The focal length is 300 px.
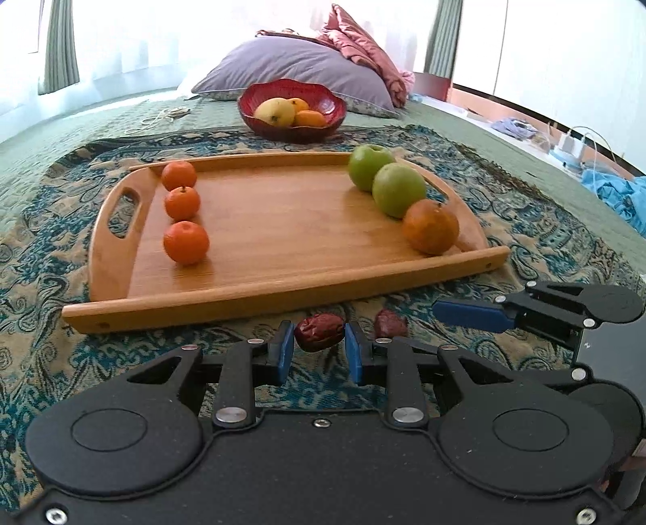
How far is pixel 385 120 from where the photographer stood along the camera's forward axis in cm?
79.8

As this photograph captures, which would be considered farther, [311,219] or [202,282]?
[311,219]

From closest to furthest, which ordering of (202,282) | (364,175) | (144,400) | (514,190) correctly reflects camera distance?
(144,400) → (202,282) → (364,175) → (514,190)

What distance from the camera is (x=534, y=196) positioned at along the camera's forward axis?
0.443m

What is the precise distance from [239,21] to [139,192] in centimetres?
142.8

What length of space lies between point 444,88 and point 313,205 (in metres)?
1.811

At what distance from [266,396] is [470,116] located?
142.0 cm

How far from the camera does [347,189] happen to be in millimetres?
346

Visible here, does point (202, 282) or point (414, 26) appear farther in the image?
point (414, 26)

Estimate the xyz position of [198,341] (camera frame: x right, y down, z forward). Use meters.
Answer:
(-0.077, 0.054, 0.171)

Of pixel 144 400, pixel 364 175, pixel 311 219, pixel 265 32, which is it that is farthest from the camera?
pixel 265 32

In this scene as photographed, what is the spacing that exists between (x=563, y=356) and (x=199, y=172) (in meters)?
0.432

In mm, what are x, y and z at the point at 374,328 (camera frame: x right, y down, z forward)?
(33, 47, 187)

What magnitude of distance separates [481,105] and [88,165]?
166.5 cm

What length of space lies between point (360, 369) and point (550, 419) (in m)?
0.063

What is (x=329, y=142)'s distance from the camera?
0.525 meters

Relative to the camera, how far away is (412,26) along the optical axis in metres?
1.335

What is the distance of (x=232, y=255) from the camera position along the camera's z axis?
0.233 meters

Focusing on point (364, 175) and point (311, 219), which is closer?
point (311, 219)

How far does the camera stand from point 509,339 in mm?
191

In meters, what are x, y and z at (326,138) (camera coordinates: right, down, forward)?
(0.008, -0.218, 0.541)

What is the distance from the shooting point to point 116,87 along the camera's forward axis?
1.139m

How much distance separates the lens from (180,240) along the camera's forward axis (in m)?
0.200
